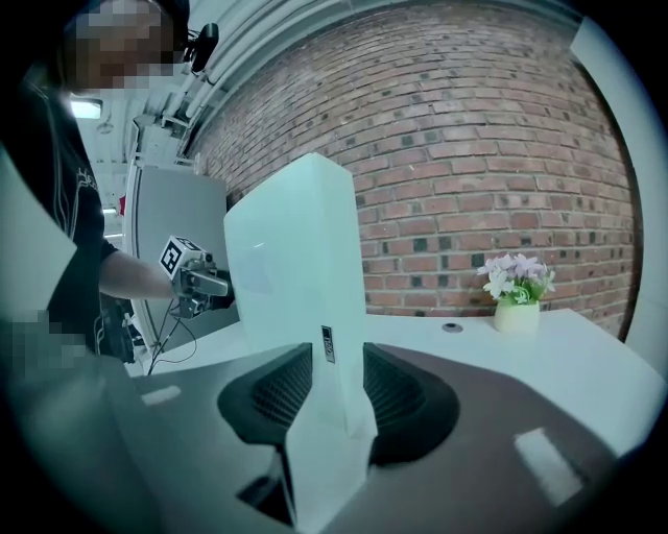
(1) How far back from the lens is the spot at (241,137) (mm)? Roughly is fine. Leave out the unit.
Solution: 793
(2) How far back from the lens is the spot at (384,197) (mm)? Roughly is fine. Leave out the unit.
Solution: 490
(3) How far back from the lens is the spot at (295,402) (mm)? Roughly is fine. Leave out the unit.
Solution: 83
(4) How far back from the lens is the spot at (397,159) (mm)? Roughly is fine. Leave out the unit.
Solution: 447
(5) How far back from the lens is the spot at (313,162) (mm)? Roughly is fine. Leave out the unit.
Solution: 114
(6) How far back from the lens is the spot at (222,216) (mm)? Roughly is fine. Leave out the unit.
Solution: 807
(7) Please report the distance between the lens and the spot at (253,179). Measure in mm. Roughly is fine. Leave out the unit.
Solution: 773
